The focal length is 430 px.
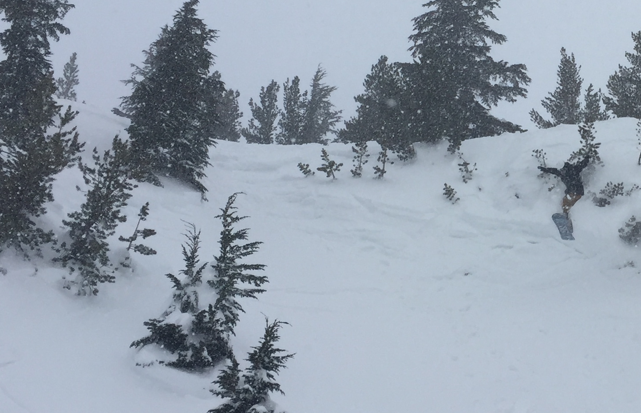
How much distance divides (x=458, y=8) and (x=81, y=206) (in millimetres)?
19842

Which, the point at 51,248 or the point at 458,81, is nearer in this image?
the point at 51,248

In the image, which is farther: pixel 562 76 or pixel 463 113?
pixel 562 76

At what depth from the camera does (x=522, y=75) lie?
21143 millimetres

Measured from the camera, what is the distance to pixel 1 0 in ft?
52.7

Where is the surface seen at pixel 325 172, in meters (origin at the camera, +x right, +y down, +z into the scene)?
(0.22, -1.55, 19.64)

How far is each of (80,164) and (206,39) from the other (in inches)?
418

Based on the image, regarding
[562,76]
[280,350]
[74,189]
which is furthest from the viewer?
[562,76]

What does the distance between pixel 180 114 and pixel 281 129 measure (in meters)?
17.9

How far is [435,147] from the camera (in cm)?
1972

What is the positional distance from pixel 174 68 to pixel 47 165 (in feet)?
33.5

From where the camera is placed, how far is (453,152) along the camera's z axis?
18.8m

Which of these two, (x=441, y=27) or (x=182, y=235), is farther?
(x=441, y=27)

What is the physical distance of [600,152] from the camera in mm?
15267

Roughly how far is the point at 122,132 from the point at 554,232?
17.6 m

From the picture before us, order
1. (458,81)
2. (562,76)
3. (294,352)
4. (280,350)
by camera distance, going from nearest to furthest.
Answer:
(280,350) → (294,352) → (458,81) → (562,76)

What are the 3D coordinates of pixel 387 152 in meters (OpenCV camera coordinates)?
(3.26, -2.60, 20.52)

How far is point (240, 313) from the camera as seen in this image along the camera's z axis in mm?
10747

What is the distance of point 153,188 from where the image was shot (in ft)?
54.4

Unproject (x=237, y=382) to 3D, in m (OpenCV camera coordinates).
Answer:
(-1.19, 2.53, 6.35)

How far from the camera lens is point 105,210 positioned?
9615mm

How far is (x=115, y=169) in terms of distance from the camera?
32.2 ft

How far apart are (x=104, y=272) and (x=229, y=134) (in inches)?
1009
